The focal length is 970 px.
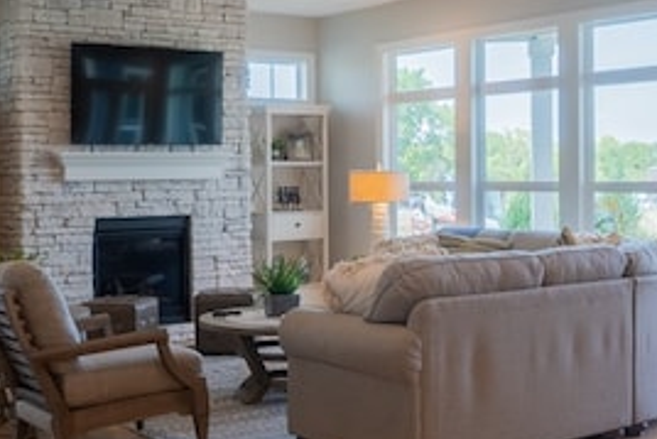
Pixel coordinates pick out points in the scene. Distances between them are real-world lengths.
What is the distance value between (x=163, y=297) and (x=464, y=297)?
4286mm

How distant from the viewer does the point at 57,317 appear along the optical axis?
4197mm

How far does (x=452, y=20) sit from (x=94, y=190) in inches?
126

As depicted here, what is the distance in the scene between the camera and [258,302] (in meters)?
6.31

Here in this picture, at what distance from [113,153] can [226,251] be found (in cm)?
135

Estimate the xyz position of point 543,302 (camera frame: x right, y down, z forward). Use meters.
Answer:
(0.98, 0.38, 4.45)

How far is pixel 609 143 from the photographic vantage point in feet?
22.6

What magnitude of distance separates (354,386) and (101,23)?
14.3 feet

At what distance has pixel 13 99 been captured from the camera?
7202 millimetres

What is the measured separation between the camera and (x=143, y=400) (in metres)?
4.40

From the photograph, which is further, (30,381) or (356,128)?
(356,128)

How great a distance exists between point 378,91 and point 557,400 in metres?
4.67

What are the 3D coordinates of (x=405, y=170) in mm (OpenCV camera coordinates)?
(682, -440, 8581)

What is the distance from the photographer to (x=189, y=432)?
4.93 meters

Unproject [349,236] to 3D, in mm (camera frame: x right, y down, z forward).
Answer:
(190, 154, 9001)

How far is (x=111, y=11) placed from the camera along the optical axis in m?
7.54

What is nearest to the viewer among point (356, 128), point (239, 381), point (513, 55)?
point (239, 381)

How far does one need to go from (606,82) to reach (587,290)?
267 cm

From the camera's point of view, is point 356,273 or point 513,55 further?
point 513,55

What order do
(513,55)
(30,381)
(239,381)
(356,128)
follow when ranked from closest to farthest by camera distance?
(30,381) < (239,381) < (513,55) < (356,128)

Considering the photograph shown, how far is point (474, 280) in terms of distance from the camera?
423cm

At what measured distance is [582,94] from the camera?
7.01 m

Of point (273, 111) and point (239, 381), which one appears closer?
point (239, 381)
